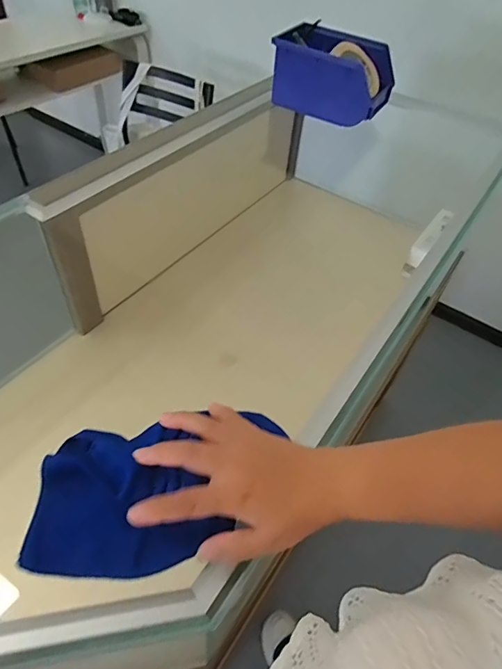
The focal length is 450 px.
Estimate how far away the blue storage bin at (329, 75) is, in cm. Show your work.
Opposite edges: (272, 78), (394, 78)
Real span ~ 23.6 cm
Apparent span = 394 - 272 = 122 px
Distance from the camera = focal length * real span / apparent span = 450 * 23.6 / 122 = 87.0 cm
